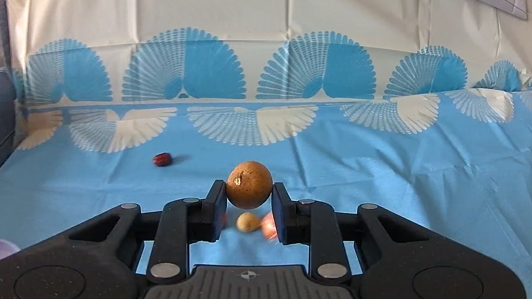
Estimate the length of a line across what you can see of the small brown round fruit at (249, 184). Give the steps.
Real span ≈ 2.3 cm
Opposite edges: (238, 207), (260, 163)
Span in the image = √((260 - 238)² + (207 - 163)²) = 49 px
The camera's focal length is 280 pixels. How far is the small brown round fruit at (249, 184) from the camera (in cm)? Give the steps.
Distance = focal length × real span / span in the image = 280 × 2.3 / 49 = 13.1 cm
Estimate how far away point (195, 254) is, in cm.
31.5
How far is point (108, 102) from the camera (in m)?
0.59
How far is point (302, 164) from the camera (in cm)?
44.8
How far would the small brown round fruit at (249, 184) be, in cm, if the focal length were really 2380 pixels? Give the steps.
Distance = focal length × real span / span in the image = 2380 × 2.3 / 49 = 111.7 cm
